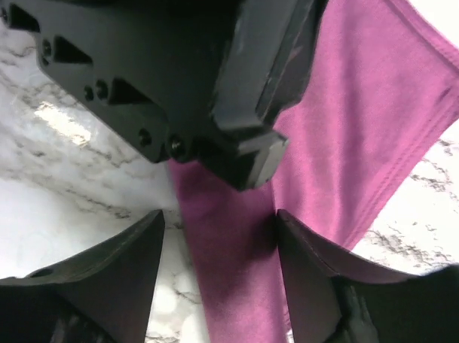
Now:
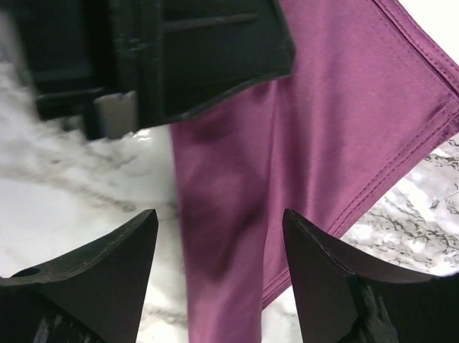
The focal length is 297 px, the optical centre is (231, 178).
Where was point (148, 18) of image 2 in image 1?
moved
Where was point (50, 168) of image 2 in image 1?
[31, 161]
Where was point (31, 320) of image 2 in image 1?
on the gripper
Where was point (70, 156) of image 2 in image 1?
[59, 148]
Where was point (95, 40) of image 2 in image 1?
moved
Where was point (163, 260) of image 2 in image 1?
hidden
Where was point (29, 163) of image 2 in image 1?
[2, 153]
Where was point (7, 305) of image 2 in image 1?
on the gripper
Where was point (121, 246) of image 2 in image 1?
on the gripper
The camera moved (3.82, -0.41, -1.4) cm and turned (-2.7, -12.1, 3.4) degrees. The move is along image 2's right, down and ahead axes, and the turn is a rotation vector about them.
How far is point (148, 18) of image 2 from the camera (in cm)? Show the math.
In image 1: it moved, so can't triangulate
Estimated depth ≈ 5.8 cm
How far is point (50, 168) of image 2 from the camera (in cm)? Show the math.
In image 1: (31, 161)
Lens distortion: small
With the camera's turn undone = (31, 161) rotated by (2.7, 12.1, -3.4) degrees = (111, 158)
Disparity in x = 111 − 50 = 61 px
Pixels from centre = 111 − 231 = -120 px
Depth = (focal length × move right − pixels from centre × move ahead) ÷ disparity = (297 × 3.82 − (-120) × (-1.4)) ÷ 61 = (1134.54 − 168) ÷ 61 = 966.54 ÷ 61 = 15.8 cm
